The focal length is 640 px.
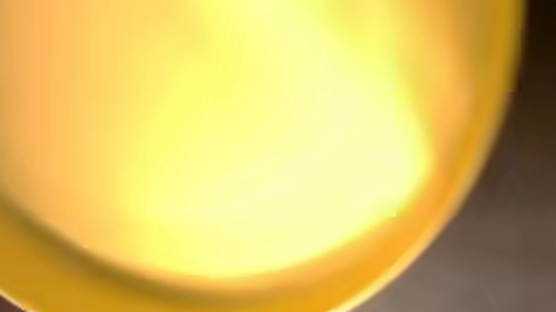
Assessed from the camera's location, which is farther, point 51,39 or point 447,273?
point 51,39

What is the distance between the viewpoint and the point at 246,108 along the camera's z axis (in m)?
0.19

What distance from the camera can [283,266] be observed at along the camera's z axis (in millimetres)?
185

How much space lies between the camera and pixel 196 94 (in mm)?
191

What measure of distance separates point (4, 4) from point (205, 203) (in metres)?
0.08

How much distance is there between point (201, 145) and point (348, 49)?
5.1 centimetres

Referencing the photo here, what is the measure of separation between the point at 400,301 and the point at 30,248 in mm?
113

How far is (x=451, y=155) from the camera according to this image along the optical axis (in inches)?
6.29

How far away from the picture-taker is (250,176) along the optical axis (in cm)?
18.8

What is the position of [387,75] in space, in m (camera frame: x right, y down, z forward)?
(0.030, -0.022, 0.173)

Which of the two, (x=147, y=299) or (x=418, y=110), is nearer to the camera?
(x=418, y=110)

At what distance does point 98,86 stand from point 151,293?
0.06 m

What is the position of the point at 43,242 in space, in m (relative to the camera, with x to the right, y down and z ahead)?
(-0.070, 0.027, 0.206)

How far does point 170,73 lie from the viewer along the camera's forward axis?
0.19 m

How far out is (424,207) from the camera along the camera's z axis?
0.532 ft

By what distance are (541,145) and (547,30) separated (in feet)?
0.10

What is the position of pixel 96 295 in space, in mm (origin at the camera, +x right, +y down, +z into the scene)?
(-53, 42, 198)

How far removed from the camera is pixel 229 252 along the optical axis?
19.1 centimetres

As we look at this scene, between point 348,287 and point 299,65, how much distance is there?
0.06 metres

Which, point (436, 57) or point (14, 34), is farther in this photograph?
point (14, 34)

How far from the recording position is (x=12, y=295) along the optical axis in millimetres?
195
